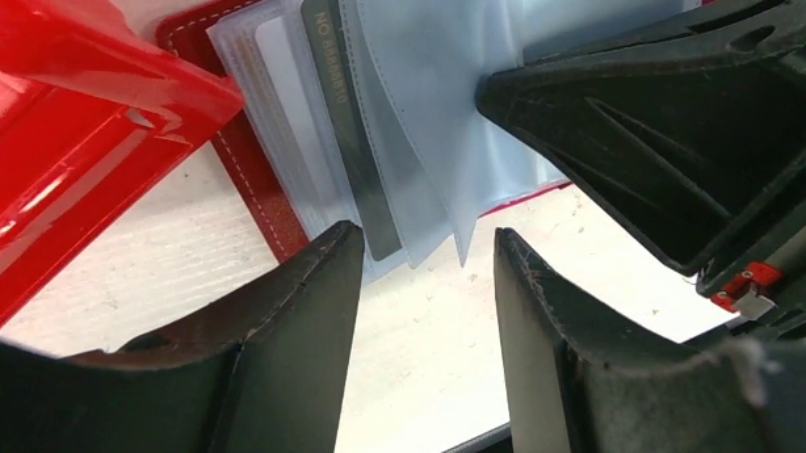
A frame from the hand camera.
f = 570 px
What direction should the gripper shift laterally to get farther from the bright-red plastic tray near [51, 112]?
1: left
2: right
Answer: 2
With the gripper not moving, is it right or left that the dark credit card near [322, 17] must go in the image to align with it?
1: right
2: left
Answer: 1
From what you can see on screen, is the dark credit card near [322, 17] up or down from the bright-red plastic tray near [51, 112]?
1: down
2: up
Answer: 2
